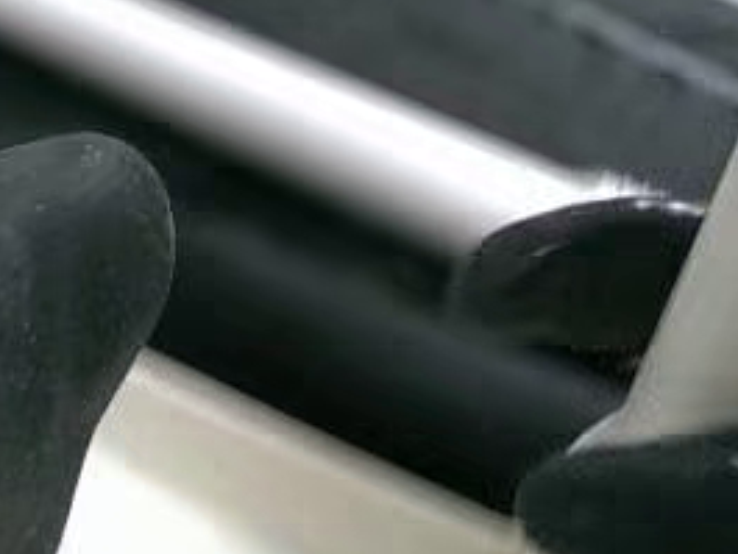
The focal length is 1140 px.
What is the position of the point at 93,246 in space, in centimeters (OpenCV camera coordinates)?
(-2.0, -0.2, 8.2)

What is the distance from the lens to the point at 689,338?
0.17m

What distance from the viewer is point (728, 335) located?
162mm

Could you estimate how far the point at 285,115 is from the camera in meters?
0.32

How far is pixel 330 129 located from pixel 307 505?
11.1 centimetres

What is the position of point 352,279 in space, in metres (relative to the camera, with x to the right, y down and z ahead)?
(-0.004, 0.000, 0.313)

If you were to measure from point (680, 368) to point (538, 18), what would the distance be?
0.33 meters

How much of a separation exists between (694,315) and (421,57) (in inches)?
11.04

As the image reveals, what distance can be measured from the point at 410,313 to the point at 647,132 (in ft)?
0.55

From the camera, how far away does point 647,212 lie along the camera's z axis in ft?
0.61

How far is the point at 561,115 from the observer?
1.374 feet

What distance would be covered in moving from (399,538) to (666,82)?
0.905ft

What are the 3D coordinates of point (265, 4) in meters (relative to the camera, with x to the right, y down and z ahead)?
(-0.041, -0.108, 0.438)

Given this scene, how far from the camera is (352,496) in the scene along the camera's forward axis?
0.825 feet

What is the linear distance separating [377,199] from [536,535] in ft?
0.52

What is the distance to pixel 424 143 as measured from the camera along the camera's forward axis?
0.32 metres

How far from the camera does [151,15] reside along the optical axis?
1.113 feet

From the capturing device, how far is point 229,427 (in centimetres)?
26.0
